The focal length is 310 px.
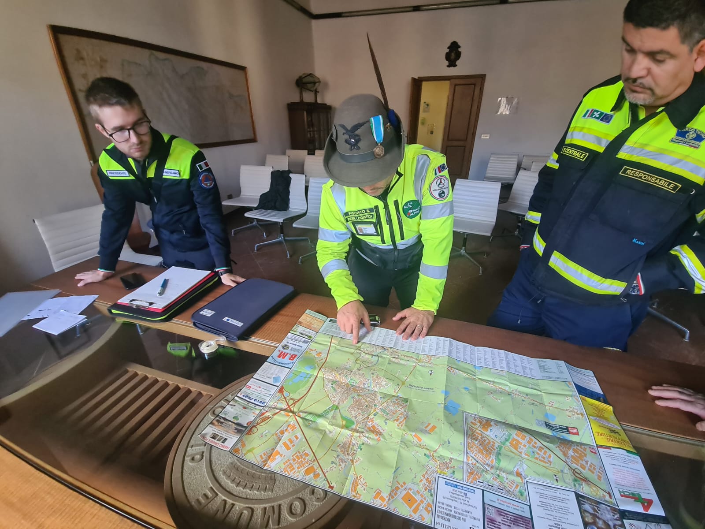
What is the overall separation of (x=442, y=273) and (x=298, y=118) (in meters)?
5.64

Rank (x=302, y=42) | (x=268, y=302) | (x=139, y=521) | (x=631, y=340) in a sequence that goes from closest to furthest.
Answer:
1. (x=139, y=521)
2. (x=268, y=302)
3. (x=631, y=340)
4. (x=302, y=42)

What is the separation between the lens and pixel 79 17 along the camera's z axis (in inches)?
103

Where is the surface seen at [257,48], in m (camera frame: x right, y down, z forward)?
(-1.46, -3.33, 4.75)

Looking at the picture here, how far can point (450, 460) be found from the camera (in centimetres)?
58

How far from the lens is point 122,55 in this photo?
9.75 ft

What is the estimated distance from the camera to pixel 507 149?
5832 mm

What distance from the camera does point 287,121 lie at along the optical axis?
5.81 meters

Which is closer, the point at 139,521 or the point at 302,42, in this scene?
the point at 139,521

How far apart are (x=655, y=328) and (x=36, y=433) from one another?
343 cm

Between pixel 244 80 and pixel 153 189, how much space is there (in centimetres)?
409

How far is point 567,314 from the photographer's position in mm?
1038

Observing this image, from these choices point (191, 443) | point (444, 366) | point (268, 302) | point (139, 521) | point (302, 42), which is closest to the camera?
point (139, 521)

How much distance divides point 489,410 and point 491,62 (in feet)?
21.3

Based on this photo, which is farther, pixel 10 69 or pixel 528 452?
pixel 10 69

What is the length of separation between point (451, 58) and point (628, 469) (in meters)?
6.47

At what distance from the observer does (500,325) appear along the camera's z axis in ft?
4.00

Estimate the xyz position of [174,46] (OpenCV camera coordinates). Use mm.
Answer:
(-2024, -2480, 3504)

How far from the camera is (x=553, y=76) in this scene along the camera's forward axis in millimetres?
5188

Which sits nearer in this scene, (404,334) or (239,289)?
(404,334)

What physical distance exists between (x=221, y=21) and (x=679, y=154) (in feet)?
16.8

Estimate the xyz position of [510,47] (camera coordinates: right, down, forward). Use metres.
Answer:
(2.71, -3.71, 5.27)

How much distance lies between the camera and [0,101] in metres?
2.20
